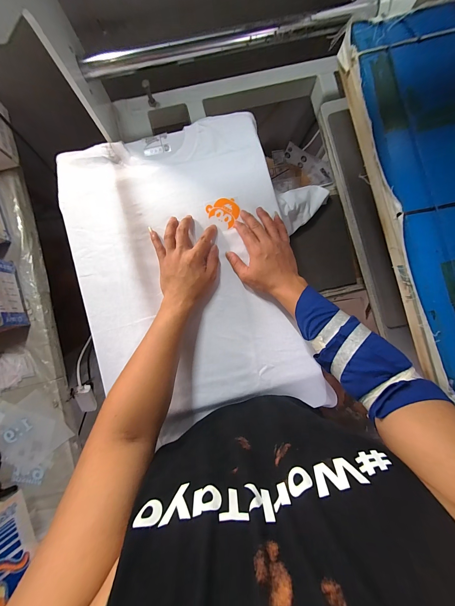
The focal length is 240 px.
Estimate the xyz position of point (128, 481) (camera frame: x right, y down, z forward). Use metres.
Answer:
(-0.103, 0.186, 0.249)

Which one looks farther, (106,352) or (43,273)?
(43,273)

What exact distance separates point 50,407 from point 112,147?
1.943 feet

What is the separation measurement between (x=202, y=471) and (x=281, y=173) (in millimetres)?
1100

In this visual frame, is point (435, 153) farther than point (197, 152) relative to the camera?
No

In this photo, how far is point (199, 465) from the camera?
254 millimetres

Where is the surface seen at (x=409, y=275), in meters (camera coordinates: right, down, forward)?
(0.271, -0.041, 0.356)

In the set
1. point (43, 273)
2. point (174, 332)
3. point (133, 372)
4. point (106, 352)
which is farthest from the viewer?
point (43, 273)

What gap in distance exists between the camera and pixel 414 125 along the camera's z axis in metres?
0.35

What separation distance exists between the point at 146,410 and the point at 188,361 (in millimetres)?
136

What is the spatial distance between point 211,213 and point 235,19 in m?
0.52

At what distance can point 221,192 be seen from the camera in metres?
0.47

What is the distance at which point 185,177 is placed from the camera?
0.47 m

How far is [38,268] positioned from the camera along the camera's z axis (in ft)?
1.96

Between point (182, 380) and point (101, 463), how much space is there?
193 millimetres

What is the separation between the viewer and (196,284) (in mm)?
409

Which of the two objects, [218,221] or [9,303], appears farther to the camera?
[9,303]

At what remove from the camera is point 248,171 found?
46.5 cm

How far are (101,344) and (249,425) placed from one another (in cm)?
30.5

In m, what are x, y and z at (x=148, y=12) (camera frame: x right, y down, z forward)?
(-0.175, -0.640, 0.527)

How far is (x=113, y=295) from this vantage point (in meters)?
0.45

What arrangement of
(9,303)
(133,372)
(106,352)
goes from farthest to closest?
(9,303), (106,352), (133,372)

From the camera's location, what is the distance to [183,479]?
23.4 cm
